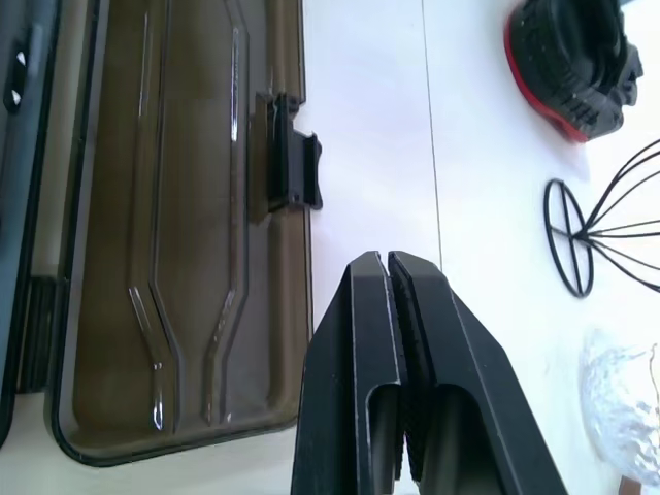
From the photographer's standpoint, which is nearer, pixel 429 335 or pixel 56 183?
pixel 429 335

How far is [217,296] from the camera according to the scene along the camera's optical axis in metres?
0.160

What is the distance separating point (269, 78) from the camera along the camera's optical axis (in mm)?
203

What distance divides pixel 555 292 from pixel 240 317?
0.313m

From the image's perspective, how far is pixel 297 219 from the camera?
0.630 feet

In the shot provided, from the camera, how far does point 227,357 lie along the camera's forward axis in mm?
157

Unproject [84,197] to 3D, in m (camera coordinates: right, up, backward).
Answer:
(-0.077, 0.016, -0.130)

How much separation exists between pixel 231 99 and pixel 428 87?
183 mm

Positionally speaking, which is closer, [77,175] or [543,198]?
[77,175]

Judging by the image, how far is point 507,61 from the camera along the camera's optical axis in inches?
15.71

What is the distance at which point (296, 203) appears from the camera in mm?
191

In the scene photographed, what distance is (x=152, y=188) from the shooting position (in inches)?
5.93

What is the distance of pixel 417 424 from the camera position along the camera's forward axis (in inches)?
2.49

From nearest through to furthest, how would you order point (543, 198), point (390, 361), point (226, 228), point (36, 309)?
1. point (390, 361)
2. point (36, 309)
3. point (226, 228)
4. point (543, 198)

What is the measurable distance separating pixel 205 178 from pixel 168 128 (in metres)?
0.024

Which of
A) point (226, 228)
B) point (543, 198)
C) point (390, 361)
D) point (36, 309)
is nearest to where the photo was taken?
point (390, 361)

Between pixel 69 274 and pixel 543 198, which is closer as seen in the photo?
pixel 69 274

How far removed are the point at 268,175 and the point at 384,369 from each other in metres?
0.142

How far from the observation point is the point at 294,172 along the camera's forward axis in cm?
18.9

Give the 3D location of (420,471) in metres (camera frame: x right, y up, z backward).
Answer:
(0.016, -0.036, -0.065)

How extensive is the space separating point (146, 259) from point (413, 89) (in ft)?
0.762

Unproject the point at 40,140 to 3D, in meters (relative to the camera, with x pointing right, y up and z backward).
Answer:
(-0.087, 0.033, -0.123)
